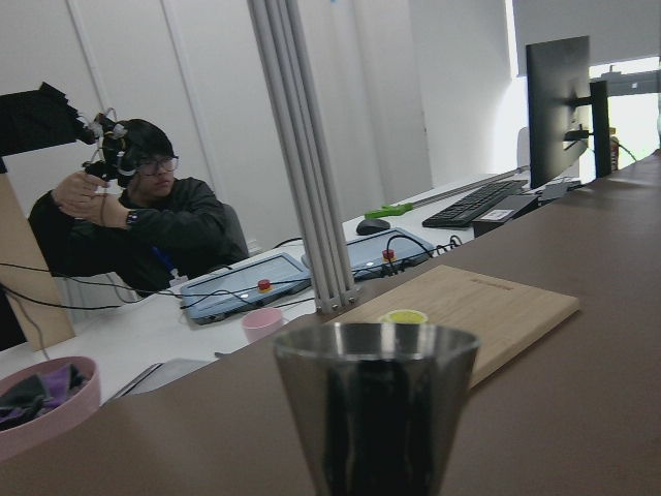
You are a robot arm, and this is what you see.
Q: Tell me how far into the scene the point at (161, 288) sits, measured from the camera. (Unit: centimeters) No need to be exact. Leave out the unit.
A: 152
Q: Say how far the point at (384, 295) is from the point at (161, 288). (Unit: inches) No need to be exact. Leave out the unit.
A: 39
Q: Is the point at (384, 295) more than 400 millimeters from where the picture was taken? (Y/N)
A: Y
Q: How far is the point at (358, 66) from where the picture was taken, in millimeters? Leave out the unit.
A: 2800
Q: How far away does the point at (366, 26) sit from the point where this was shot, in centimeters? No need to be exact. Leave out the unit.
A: 267
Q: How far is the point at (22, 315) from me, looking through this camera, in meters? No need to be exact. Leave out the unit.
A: 1.06
